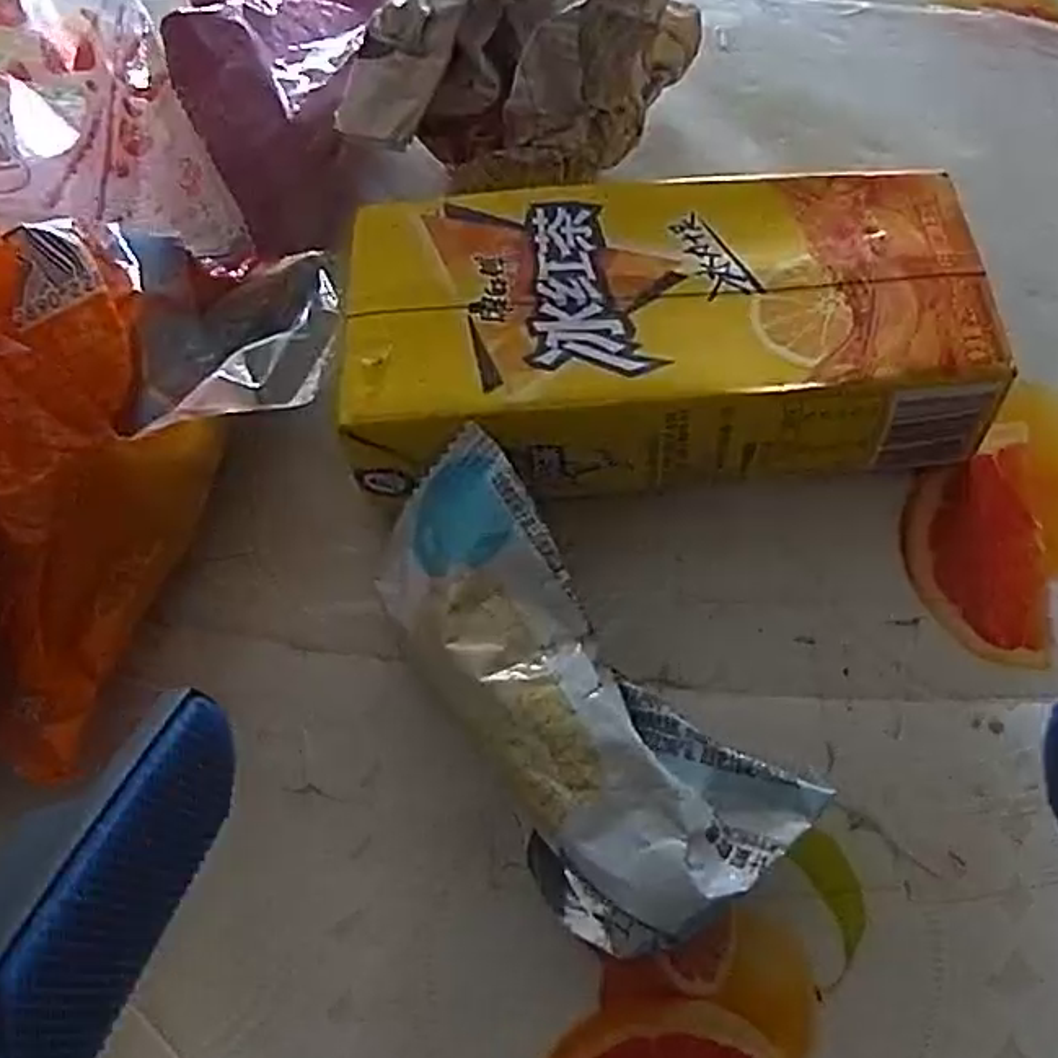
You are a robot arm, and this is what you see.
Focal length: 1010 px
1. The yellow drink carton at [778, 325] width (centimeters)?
6.2
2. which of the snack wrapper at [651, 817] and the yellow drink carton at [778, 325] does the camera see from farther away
yellow drink carton
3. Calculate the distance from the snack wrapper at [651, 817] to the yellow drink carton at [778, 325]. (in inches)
3.7
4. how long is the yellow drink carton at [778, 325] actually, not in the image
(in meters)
0.127
